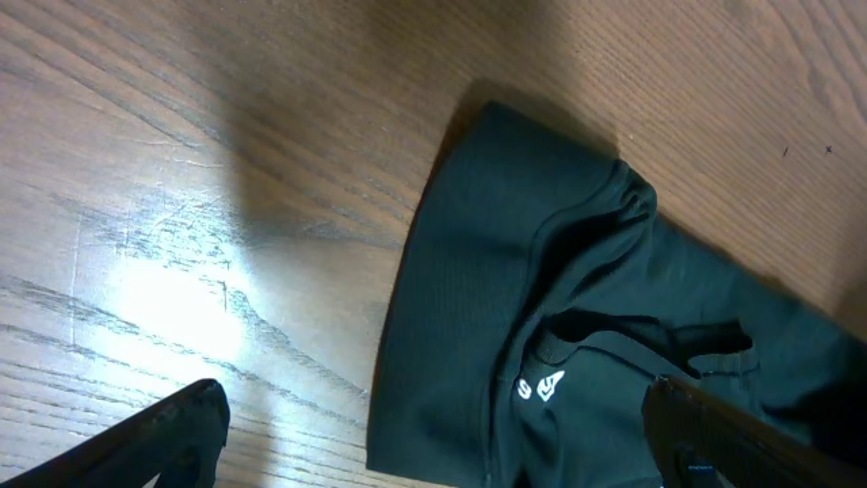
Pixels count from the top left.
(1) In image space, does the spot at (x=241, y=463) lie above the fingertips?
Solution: No
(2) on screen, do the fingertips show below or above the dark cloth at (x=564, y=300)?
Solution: Below
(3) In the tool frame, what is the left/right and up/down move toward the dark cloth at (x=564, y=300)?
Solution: Right 2.4 inches, down 1.7 inches
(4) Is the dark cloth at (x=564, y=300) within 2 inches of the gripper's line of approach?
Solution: No
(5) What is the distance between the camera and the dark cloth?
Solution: Approximately 8.3 inches
